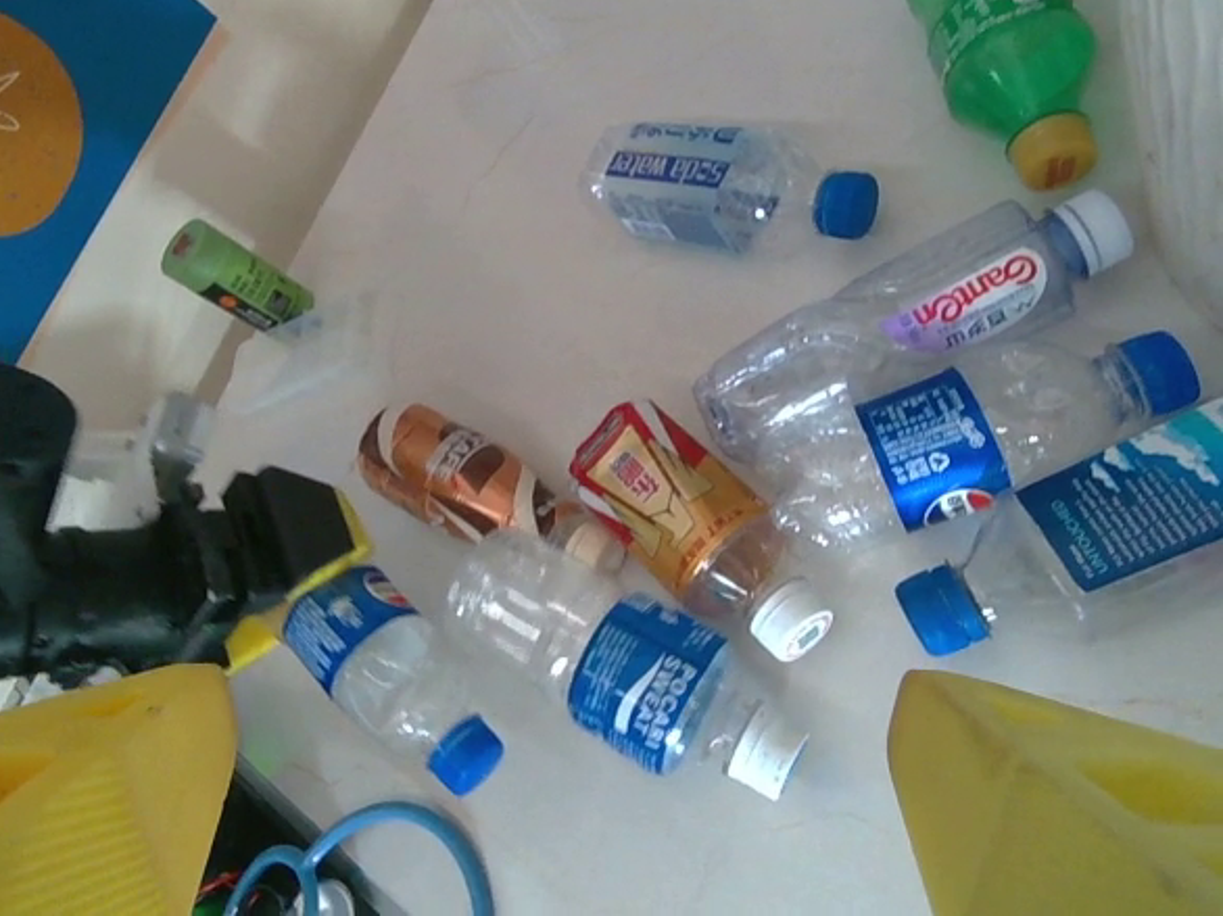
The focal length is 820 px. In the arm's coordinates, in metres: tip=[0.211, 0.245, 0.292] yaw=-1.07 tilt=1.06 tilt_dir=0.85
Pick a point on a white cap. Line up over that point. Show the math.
White cap: at (794, 622)
Spot straight below the gripper: (952, 813)
Offset right in the picture ≈ -0.039 m
Offset up in the picture ≈ 0.067 m
Picture right, in the arm's axes = (cos(yaw), sin(yaw)) = (cos(-1.07), sin(-1.07)) = (0.480, -0.877)
Picture up, in the arm's axes = (-sin(yaw), cos(yaw)) = (0.877, 0.480)
Move = offset right × picture right + offset up × picture up = -0.039 × (0.480, -0.877) + 0.067 × (0.877, 0.480) = (0.040, 0.066) m
Target = tip + move = (0.211, 0.245) + (0.040, 0.066) = (0.251, 0.311) m
Length of the move = √(0.040² + 0.066²) = 0.077 m
Already lined up (within 0.02 m)? 0.077 ≥ 0.02, so no
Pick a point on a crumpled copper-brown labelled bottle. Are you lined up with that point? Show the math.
Crumpled copper-brown labelled bottle: at (447, 470)
Spot straight below the gripper: (952, 813)
Offset right in the picture ≈ -0.208 m
Offset up in the picture ≈ 0.165 m
Picture right, in the arm's axes = (cos(yaw), sin(yaw)) = (cos(-1.07), sin(-1.07)) = (0.480, -0.877)
Picture up, in the arm's axes = (-sin(yaw), cos(yaw)) = (0.877, 0.480)
Move = offset right × picture right + offset up × picture up = -0.208 × (0.480, -0.877) + 0.165 × (0.877, 0.480) = (0.045, 0.262) m
Target = tip + move = (0.211, 0.245) + (0.045, 0.262) = (0.256, 0.507) m
Length of the move = √(0.045² + 0.262²) = 0.266 m
Lined up (within 0.02 m)? 0.266 ≥ 0.02, so no
